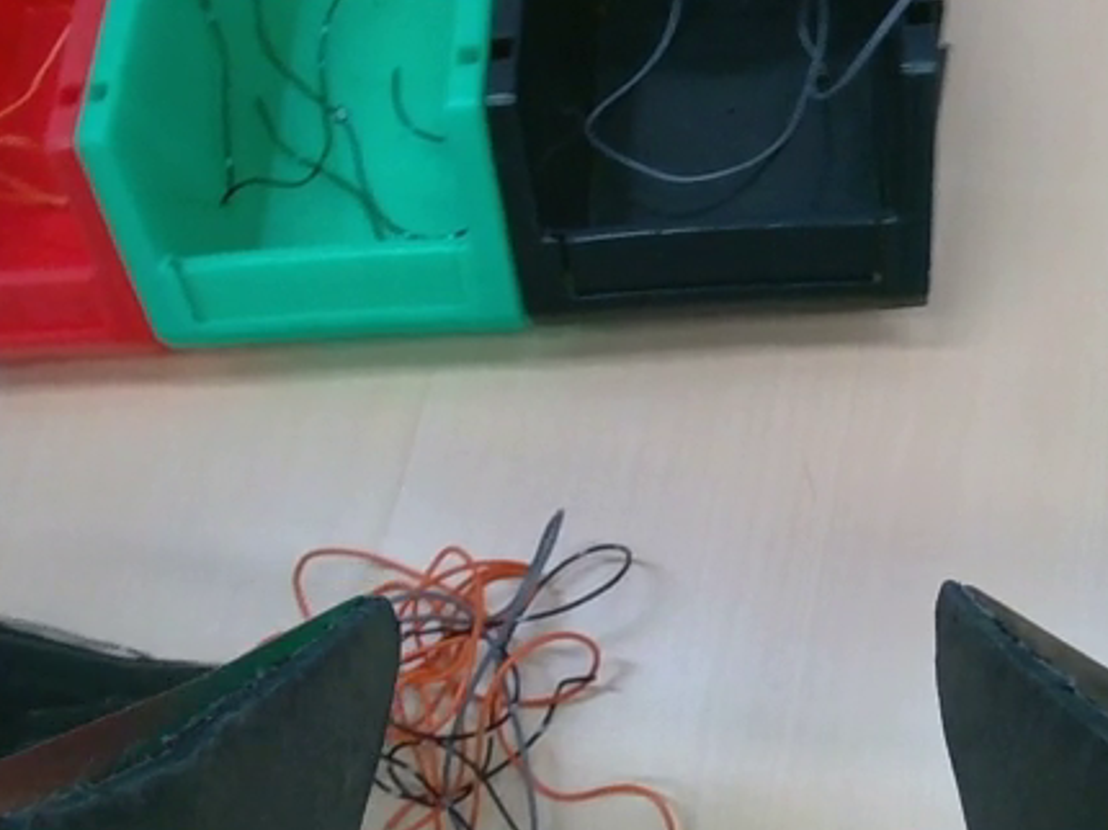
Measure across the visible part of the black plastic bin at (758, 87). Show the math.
True size ~ 11.9 cm
Edges: (488, 87), (939, 87)
Size in the image = 939 - 488 = 451 px
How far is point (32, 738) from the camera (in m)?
0.18
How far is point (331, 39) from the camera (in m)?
0.38
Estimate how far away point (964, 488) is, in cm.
30.1
